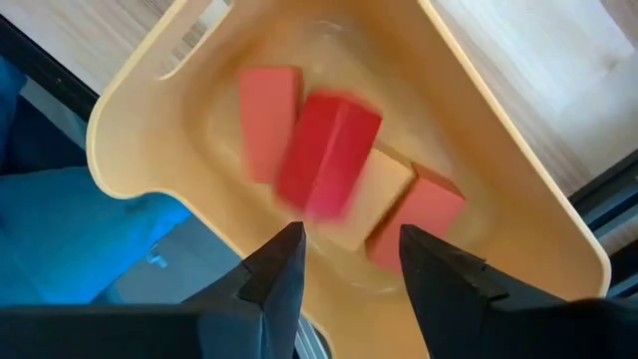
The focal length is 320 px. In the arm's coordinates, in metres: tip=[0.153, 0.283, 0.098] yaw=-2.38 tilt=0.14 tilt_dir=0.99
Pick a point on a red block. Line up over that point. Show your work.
Red block: at (337, 126)
Spot straight below the gripper: (360, 175)
Gap right in the image ≈ -0.011 m
Gap up in the image ≈ 0.027 m
Image right, in the arm's axes = (cos(yaw), sin(yaw)) = (cos(-2.38), sin(-2.38)) = (-0.724, -0.690)
Image up, in the arm's axes = (-sin(yaw), cos(yaw)) = (0.690, -0.724)
Move = gap right * image right + gap up * image up = -0.011 * (-0.724, -0.690) + 0.027 * (0.690, -0.724) = (0.027, -0.012) m
Target = tip + move = (0.153, 0.283) + (0.027, -0.012) = (0.180, 0.271) m
Distance to move = sqrt(0.027^2 + (-0.012)^2) = 0.030 m
Lined up already (within 0.02 m)? 0.030 >= 0.02, so no
